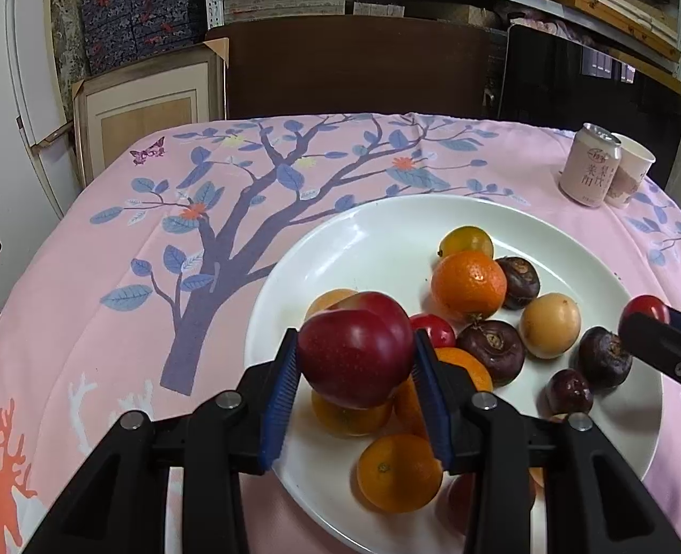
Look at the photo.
Comparing the spot at pixel x=310, y=309 with the spot at pixel x=434, y=491, the nearer to the camera is the spot at pixel x=434, y=491.
The spot at pixel x=224, y=87 lies at a distance from the spot at pixel x=467, y=265 of about 96.9cm.
In camera coordinates, the spot at pixel x=491, y=363 has a depth of 15.5cm.
The vector from the spot at pixel x=434, y=491 to the spot at pixel x=310, y=309 has a length of 11.3cm.
The 3D distance between the spot at pixel x=265, y=208 and the spot at pixel x=491, y=363 comes to 22.4cm.
Out of the spot at pixel x=224, y=87 and the spot at pixel x=265, y=208, the one further from the camera is the spot at pixel x=224, y=87.
The distance from the camera to the spot at pixel x=467, y=265 comes out to 17.6cm.
